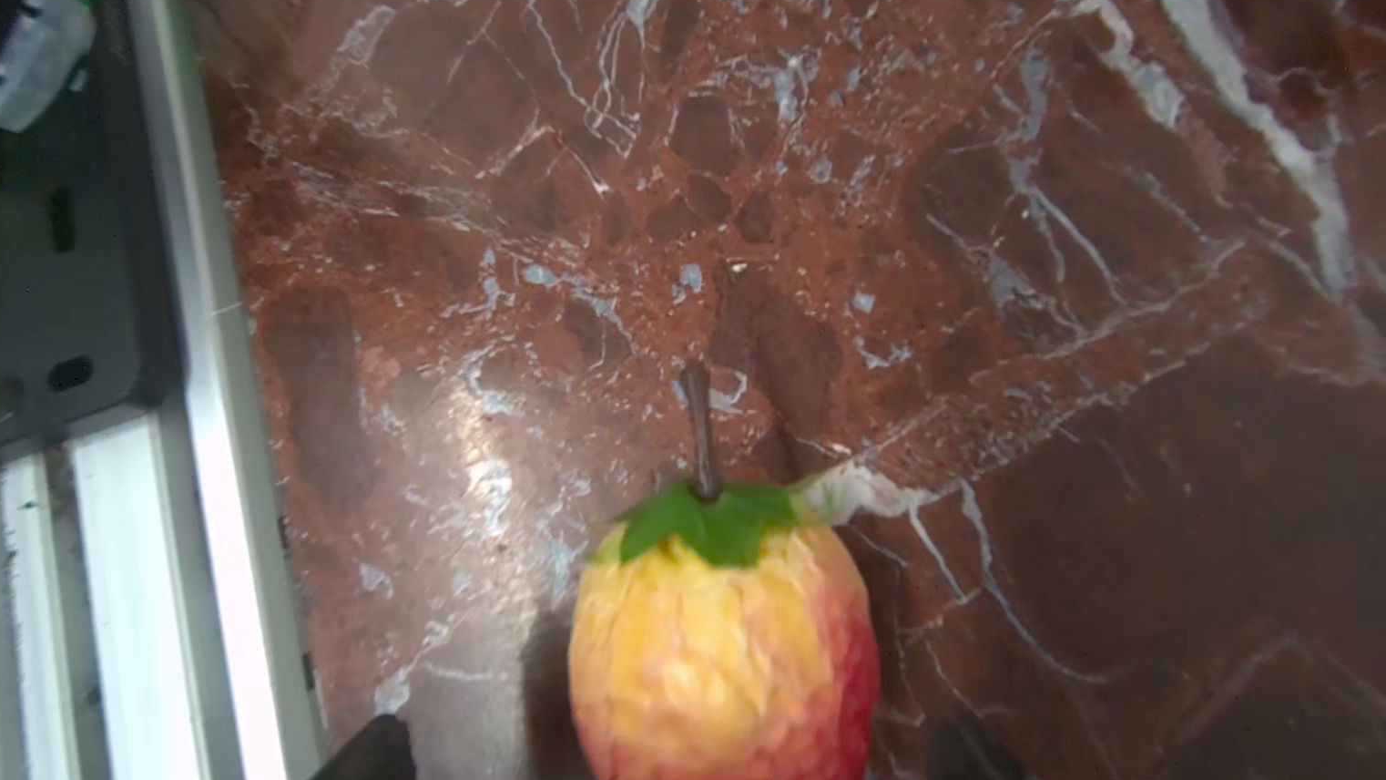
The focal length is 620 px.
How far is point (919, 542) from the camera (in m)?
0.127
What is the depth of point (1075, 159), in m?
0.134
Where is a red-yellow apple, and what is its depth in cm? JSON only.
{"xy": [725, 694], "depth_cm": 7.9}
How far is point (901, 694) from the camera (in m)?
0.123
